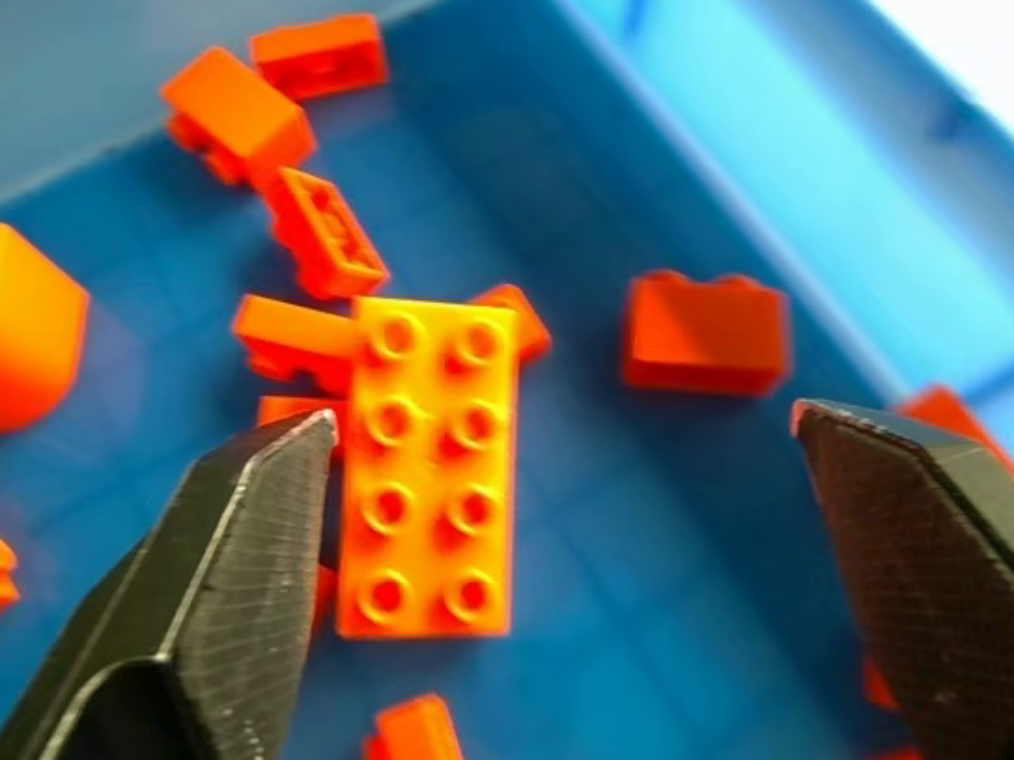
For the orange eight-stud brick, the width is 3.2 cm.
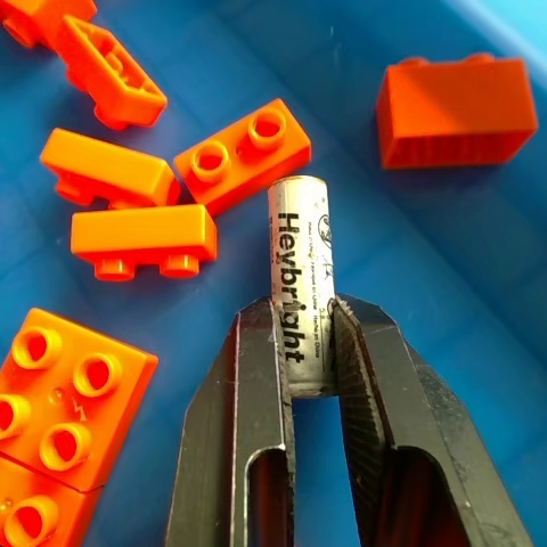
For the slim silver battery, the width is 1.3 cm.
